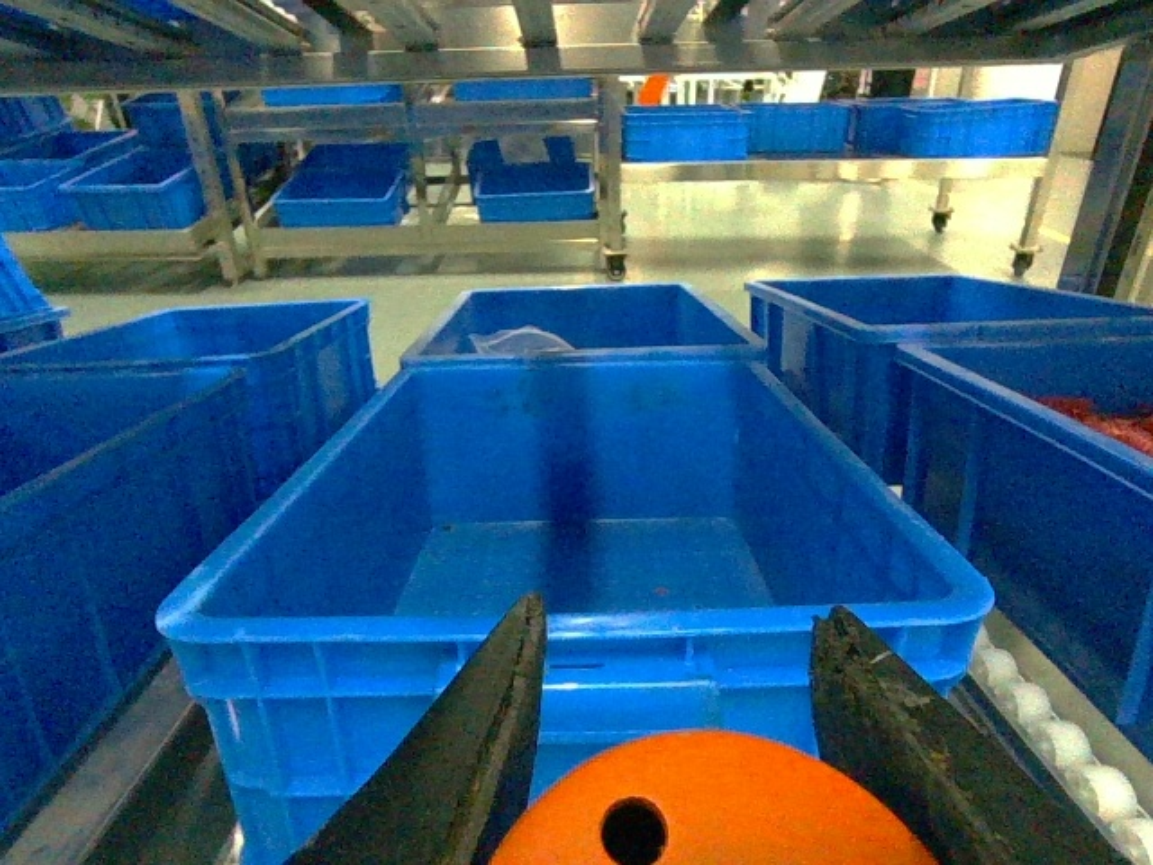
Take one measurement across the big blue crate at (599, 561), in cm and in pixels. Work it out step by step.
Real span ≈ 33.2 cm
Edges: (174, 649), (898, 500)
Span in pixels = √((898 - 174)² + (649 - 500)²) = 739 px
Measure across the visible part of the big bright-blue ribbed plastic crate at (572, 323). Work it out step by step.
Real span ≈ 35.6 cm
Edges: (430, 326), (735, 321)
Span in pixels = √((735 - 430)² + (326 - 321)²) = 305 px
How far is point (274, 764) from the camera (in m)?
0.29
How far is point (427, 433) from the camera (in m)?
0.68
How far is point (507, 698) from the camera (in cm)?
7.5
